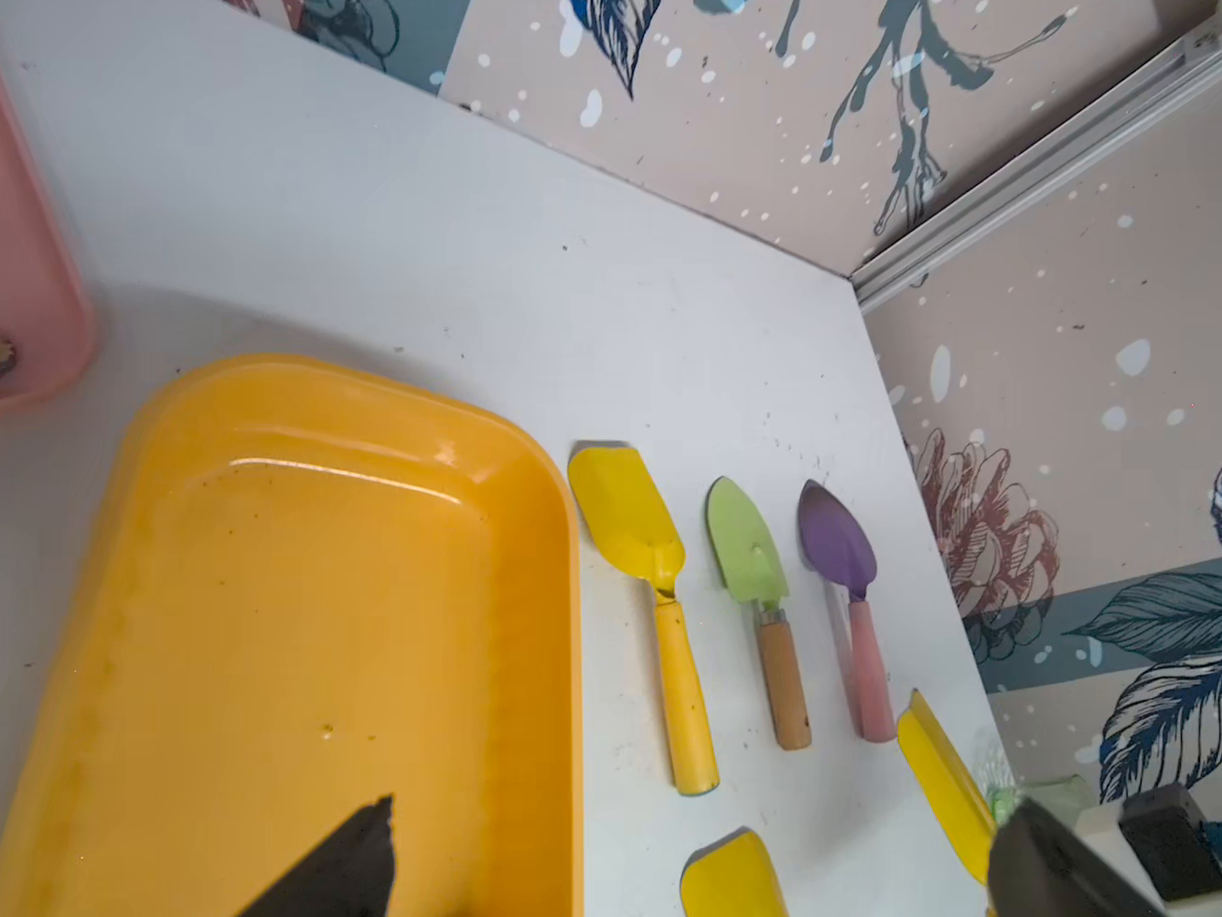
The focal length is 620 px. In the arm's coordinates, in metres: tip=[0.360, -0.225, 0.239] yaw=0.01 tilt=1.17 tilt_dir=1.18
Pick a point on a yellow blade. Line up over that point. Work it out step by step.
Yellow blade: pixel (733, 900)
Going straight down, the gripper lands at: (306, 857)
Gap right in the image ≈ 0.219 m
Gap up in the image ≈ -0.017 m
Image right, in the arm's axes = (cos(yaw), sin(yaw)) = (cos(0.01), sin(0.01)) = (1.000, 0.010)
Image up, in the arm's axes = (-sin(yaw), cos(yaw)) = (-0.010, 1.000)
Move = gap right × image right + gap up × image up = 0.219 × (1.000, 0.010) + (-0.017) × (-0.010, 1.000) = (0.219, -0.015) m
New position = tip + move = (0.360, -0.225) + (0.219, -0.015) = (0.579, -0.240) m
Distance to move = √(0.219² + (-0.015)²) = 0.220 m
Lined up to begin with (within 0.02 m)? 0.220 ≥ 0.02, so no
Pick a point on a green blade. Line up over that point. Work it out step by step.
Green blade: pixel (739, 531)
Going straight down, the gripper lands at: (306, 857)
Gap right in the image ≈ 0.230 m
Gap up in the image ≈ 0.203 m
Image right, in the arm's axes = (cos(yaw), sin(yaw)) = (cos(0.01), sin(0.01)) = (1.000, 0.010)
Image up, in the arm's axes = (-sin(yaw), cos(yaw)) = (-0.010, 1.000)
Move = gap right × image right + gap up × image up = 0.230 × (1.000, 0.010) + 0.203 × (-0.010, 1.000) = (0.228, 0.205) m
New position = tip + move = (0.360, -0.225) + (0.228, 0.205) = (0.588, -0.020) m
Distance to move = √(0.228² + 0.205²) = 0.307 m
Lined up to begin with (within 0.02 m)? 0.307 ≥ 0.02, so no
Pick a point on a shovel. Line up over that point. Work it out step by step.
Shovel: pixel (623, 508)
Going straight down, the gripper lands at: (306, 857)
Gap right in the image ≈ 0.115 m
Gap up in the image ≈ 0.173 m
Image right, in the arm's axes = (cos(yaw), sin(yaw)) = (cos(0.01), sin(0.01)) = (1.000, 0.010)
Image up, in the arm's axes = (-sin(yaw), cos(yaw)) = (-0.010, 1.000)
Move = gap right × image right + gap up × image up = 0.115 × (1.000, 0.010) + 0.173 × (-0.010, 1.000) = (0.113, 0.174) m
New position = tip + move = (0.360, -0.225) + (0.113, 0.174) = (0.473, -0.051) m
Distance to move = √(0.113² + 0.174²) = 0.207 m
Lined up to begin with (within 0.02 m)? 0.207 ≥ 0.02, so no
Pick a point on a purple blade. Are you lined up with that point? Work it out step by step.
Purple blade: pixel (836, 546)
Going straight down, the gripper lands at: (306, 857)
Gap right in the image ≈ 0.335 m
Gap up in the image ≈ 0.219 m
Image right, in the arm's axes = (cos(yaw), sin(yaw)) = (cos(0.01), sin(0.01)) = (1.000, 0.010)
Image up, in the arm's axes = (-sin(yaw), cos(yaw)) = (-0.010, 1.000)
Move = gap right × image right + gap up × image up = 0.335 × (1.000, 0.010) + 0.219 × (-0.010, 1.000) = (0.333, 0.222) m
New position = tip + move = (0.360, -0.225) + (0.333, 0.222) = (0.693, -0.003) m
Distance to move = √(0.333² + 0.222²) = 0.400 m
Lined up (within 0.02 m)? 0.400 ≥ 0.02, so no
